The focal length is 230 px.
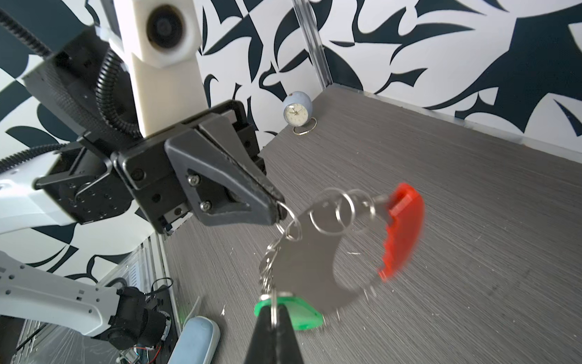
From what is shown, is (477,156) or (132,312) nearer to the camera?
(132,312)

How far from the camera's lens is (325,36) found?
70.5 centimetres

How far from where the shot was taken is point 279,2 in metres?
0.65

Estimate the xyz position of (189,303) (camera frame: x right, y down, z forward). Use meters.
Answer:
(-0.238, 0.265, 0.526)

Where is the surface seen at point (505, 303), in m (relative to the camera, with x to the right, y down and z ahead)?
(0.282, 0.150, 0.328)

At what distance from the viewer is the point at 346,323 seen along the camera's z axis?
1.258ft

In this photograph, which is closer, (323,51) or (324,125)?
(324,125)

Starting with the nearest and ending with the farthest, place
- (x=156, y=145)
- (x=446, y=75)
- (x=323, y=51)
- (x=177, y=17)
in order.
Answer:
(x=177, y=17), (x=156, y=145), (x=446, y=75), (x=323, y=51)

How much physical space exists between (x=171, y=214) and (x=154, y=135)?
0.06 m

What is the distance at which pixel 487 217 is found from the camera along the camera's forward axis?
1.288ft

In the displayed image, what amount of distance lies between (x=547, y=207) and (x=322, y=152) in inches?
15.98

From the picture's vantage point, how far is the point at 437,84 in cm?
53.1

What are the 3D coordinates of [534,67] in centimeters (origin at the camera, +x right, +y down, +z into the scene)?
(37.6, -16.6, 39.1)

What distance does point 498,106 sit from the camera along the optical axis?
0.47 meters

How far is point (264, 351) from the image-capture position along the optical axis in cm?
6.7

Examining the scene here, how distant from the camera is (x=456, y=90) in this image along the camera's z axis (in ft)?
1.67

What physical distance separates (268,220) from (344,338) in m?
0.34

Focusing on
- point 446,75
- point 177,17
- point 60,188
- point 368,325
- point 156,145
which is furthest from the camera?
point 446,75

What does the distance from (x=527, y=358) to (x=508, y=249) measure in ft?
0.42

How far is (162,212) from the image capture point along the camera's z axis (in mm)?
161

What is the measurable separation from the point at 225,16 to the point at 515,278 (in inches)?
29.31

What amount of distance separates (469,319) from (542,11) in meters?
0.41

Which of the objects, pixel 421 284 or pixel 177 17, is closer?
pixel 177 17
